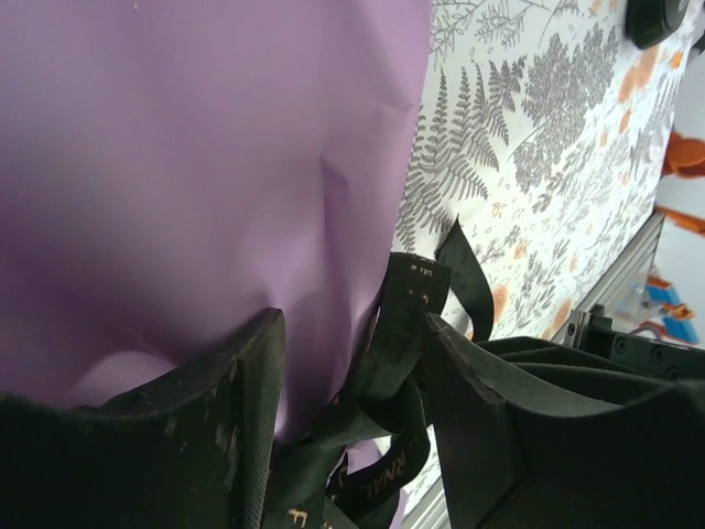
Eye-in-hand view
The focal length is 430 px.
(1) Depth reading at the lilac paper seen at (204, 154)? I need it in cm.
Solution: 11.5
(2) does the gripper need to shift left to line up with the long black fabric ribbon seen at (378, 402)
Solution: Nope
(3) How far left/right must the TCP travel to sit in line with the lilac paper seen at (204, 154)? I need it in cm.
Solution: left: 4.0
(4) How far does the long black fabric ribbon seen at (378, 402) lie from the point of view of this shot? I need it in cm.
Solution: 17.2
